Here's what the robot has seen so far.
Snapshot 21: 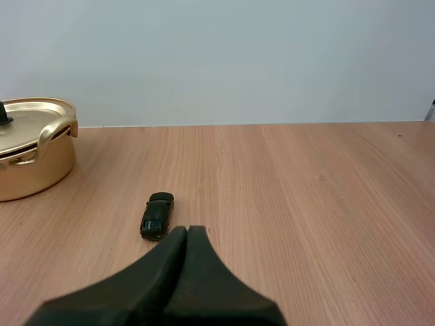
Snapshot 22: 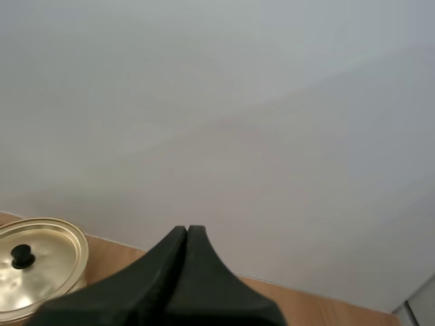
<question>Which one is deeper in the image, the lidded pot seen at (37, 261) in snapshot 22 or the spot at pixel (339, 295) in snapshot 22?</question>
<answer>spot at pixel (339, 295) in snapshot 22</answer>
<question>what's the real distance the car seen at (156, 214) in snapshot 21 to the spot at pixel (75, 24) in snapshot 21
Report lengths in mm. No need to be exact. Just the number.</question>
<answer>318</answer>
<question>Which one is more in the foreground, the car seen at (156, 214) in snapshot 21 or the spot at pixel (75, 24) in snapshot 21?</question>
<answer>car seen at (156, 214) in snapshot 21</answer>
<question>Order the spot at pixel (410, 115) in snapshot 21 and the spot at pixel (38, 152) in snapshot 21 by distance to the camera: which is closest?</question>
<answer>spot at pixel (38, 152) in snapshot 21</answer>
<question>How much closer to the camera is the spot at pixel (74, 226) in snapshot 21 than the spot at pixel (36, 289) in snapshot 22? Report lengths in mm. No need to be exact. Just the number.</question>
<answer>72</answer>
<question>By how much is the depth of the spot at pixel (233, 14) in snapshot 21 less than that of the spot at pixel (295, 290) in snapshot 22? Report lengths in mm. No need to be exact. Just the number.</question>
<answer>141</answer>
